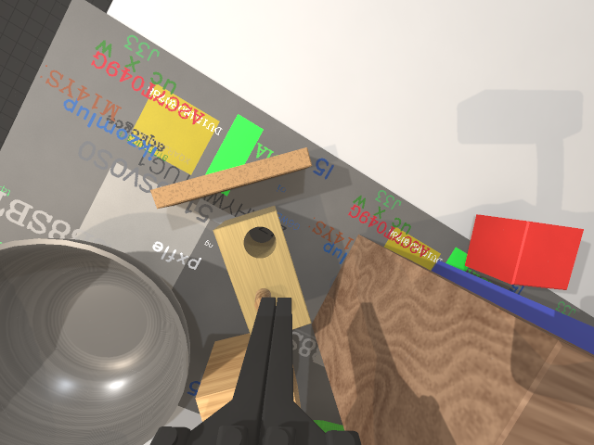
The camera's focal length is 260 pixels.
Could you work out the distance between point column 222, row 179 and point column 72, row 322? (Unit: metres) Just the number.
0.16

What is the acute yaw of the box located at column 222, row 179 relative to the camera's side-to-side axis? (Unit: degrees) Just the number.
16

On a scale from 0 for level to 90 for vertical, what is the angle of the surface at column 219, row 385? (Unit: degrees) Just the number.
90

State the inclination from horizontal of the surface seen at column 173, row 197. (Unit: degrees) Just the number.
0

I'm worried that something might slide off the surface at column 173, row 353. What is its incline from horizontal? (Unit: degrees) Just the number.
48

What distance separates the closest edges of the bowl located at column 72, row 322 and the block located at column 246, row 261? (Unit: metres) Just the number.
0.04

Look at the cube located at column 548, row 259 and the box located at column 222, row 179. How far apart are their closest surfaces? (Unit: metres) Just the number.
0.16

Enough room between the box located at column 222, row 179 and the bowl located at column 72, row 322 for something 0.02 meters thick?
yes

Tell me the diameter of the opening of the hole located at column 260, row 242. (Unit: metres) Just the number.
0.02

